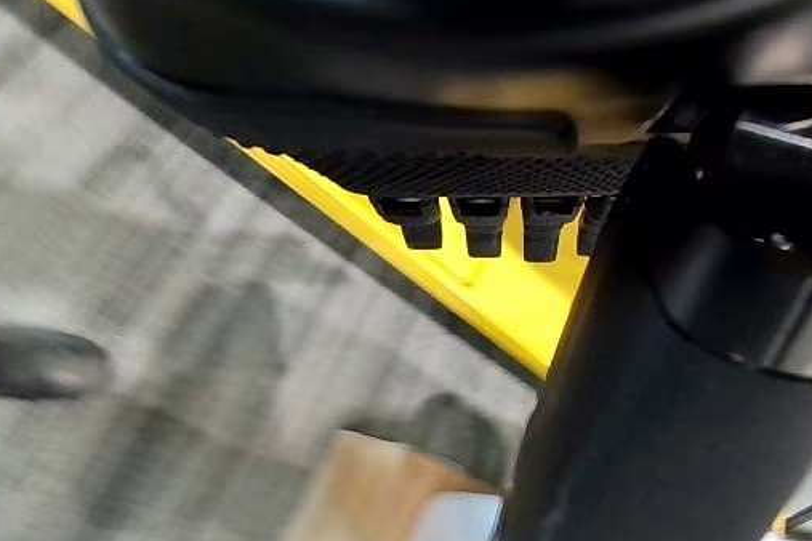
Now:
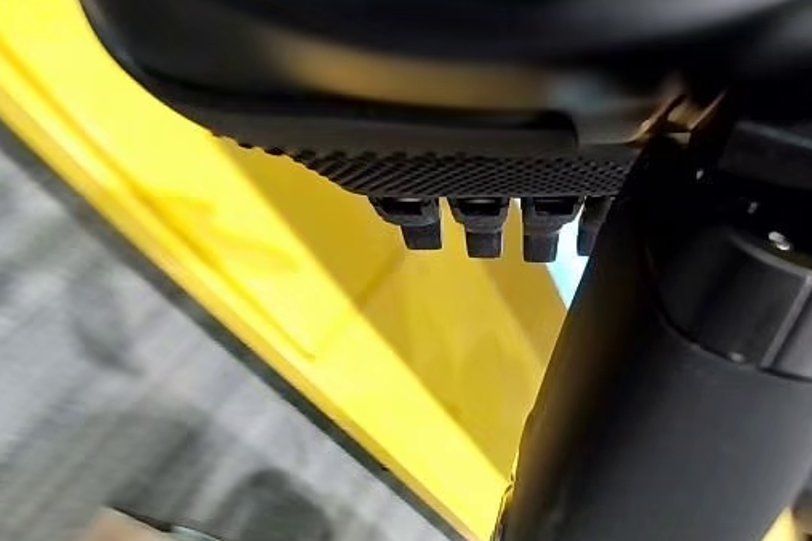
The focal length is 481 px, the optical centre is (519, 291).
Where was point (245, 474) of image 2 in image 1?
[433, 398]
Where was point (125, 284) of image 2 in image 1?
[314, 252]
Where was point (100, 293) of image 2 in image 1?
[298, 263]
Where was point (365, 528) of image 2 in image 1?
hidden
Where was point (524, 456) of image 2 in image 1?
on the gripper
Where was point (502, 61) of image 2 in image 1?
on the gripper
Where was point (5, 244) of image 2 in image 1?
[224, 234]
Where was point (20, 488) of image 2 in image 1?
[277, 419]
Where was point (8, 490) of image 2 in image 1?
[269, 421]
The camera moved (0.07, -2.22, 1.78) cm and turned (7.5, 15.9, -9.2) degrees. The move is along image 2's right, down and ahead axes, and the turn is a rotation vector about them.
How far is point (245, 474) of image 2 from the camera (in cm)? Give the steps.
In image 1: (433, 398)
Lens distortion: small
Corrected for the turn = (433, 398) rotated by (-7.5, -15.9, 9.2) degrees = (253, 452)
Shift in y = 452 - 474 = -22 px
Pixels from centre = 452 - 291 = 161 px
Depth = (focal length * move down - pixels from centre * move ahead) / shift = (481 * (-2.22) - 161 * 1.78) / (-22) = (-1067.82 - 286.58) / (-22) = -1354.4 / (-22) = 61.6 cm
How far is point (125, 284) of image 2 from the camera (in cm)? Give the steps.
In image 1: (314, 252)
Lens distortion: small
Corrected for the turn = (314, 252) rotated by (-7.5, -15.9, 9.2) degrees = (139, 264)
Shift in y = 264 - 284 = -20 px
Pixels from centre = 264 - 291 = -27 px
Depth = (focal length * move down - pixels from centre * move ahead) / shift = (481 * (-2.22) - (-27) * 1.78) / (-20) = (-1067.82 - (-48.06)) / (-20) = -1019.76 / (-20) = 51.0 cm
